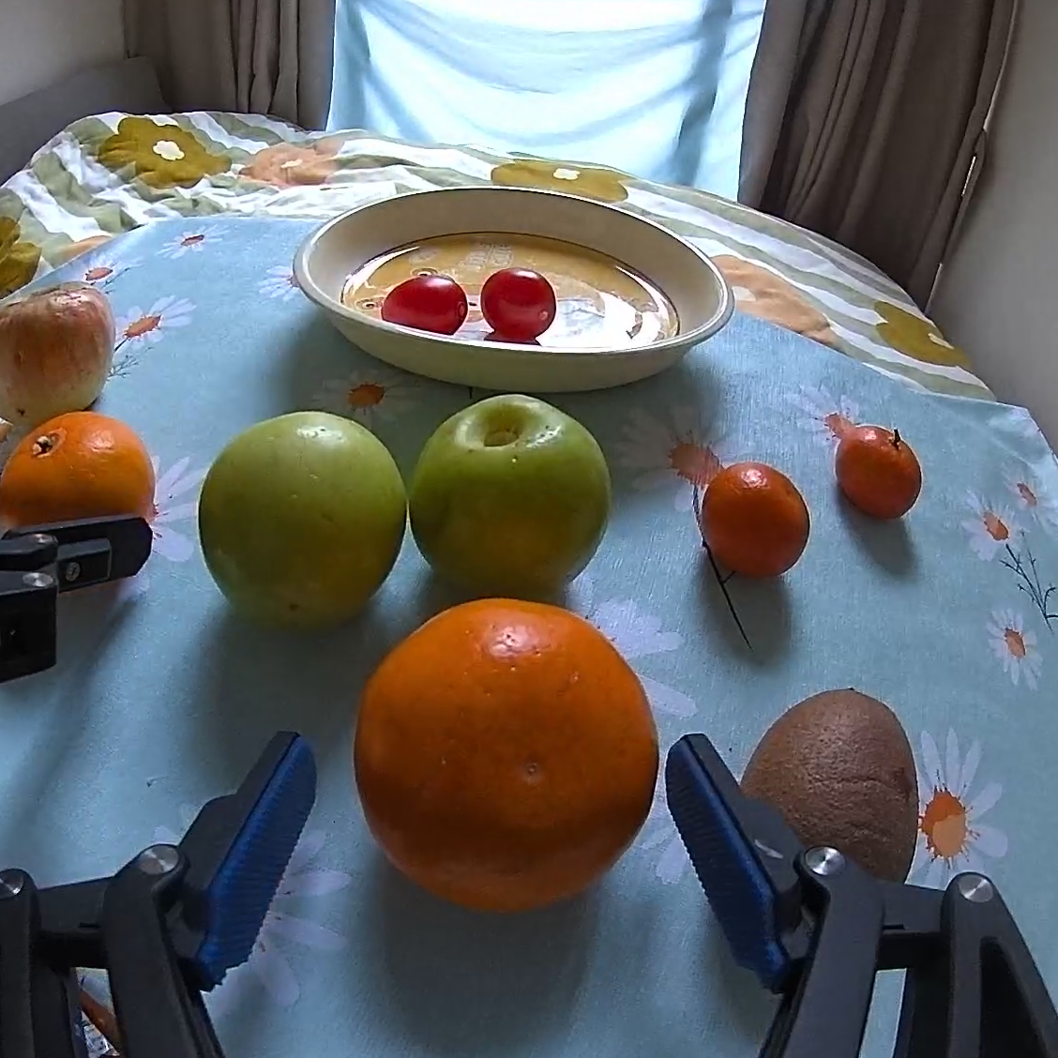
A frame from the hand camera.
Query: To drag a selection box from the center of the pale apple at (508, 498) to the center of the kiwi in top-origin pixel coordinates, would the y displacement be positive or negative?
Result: positive
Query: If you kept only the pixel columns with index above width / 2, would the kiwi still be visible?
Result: yes
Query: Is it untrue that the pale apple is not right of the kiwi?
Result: no
